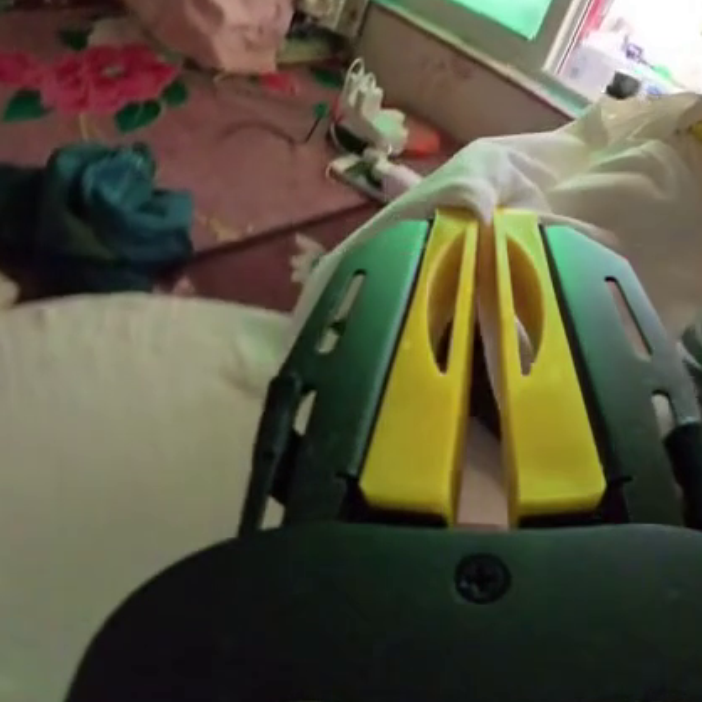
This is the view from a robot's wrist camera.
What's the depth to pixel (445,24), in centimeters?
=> Seen from the camera, pixel (445,24) lies at a depth of 95 cm.
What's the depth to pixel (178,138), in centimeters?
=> Seen from the camera, pixel (178,138) lies at a depth of 80 cm.
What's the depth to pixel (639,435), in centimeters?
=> Seen from the camera, pixel (639,435) lies at a depth of 6 cm.
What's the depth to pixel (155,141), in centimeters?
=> Seen from the camera, pixel (155,141) lies at a depth of 78 cm.
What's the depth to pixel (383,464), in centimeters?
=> Seen from the camera, pixel (383,464) lies at a depth of 7 cm.
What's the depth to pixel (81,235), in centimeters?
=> Seen from the camera, pixel (81,235) lies at a depth of 52 cm.
